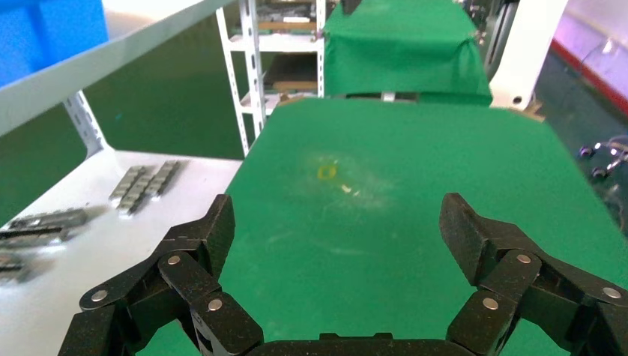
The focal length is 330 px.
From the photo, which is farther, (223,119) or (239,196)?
(223,119)

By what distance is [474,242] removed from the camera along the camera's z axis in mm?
124

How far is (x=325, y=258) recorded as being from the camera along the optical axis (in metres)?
0.435

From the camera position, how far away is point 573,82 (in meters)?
2.835

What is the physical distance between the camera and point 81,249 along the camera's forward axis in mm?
557

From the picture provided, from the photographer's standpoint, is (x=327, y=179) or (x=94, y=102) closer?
(x=327, y=179)

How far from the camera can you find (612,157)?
2.021 meters

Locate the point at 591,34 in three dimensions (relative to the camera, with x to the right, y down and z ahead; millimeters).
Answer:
(2415, -1247, 2841)

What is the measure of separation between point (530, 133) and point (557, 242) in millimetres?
291

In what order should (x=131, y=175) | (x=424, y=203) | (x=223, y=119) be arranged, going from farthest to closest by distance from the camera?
(x=223, y=119) → (x=131, y=175) → (x=424, y=203)

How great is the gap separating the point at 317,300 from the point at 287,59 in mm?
1697

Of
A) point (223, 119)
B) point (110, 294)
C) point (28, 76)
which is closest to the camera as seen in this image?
point (110, 294)

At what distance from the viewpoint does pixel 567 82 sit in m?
2.837

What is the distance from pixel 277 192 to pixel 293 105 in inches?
11.63

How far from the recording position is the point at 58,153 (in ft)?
6.534

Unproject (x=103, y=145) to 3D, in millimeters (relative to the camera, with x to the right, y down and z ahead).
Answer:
(-515, -80, 789)

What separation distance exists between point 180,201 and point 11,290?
0.285 m

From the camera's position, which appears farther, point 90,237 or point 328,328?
point 90,237

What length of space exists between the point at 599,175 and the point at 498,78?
90.0cm

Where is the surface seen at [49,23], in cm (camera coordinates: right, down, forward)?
(-18.5, -10.8, 22.8)

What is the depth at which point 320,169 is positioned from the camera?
1.900ft

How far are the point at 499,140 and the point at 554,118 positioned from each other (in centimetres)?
227.3

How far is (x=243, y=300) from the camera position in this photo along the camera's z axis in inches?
15.26
